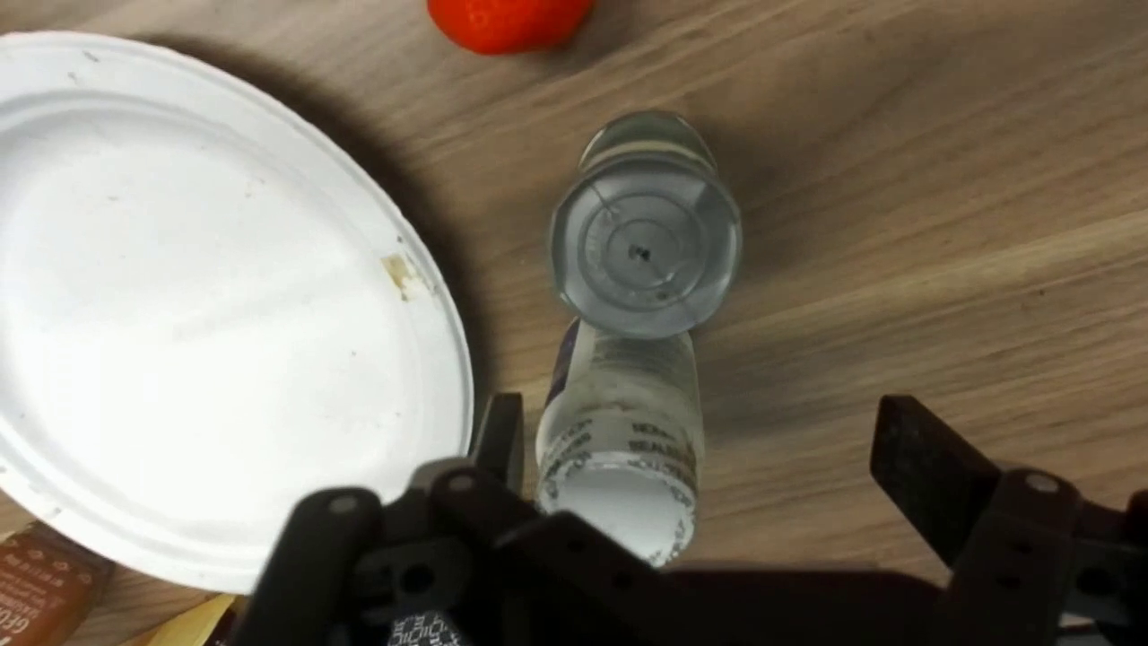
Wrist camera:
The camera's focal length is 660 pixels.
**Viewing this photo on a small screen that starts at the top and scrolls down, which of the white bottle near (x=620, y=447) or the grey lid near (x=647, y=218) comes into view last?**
The white bottle.

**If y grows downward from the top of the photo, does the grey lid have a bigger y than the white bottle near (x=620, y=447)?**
No.

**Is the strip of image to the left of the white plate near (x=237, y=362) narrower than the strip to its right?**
Yes.

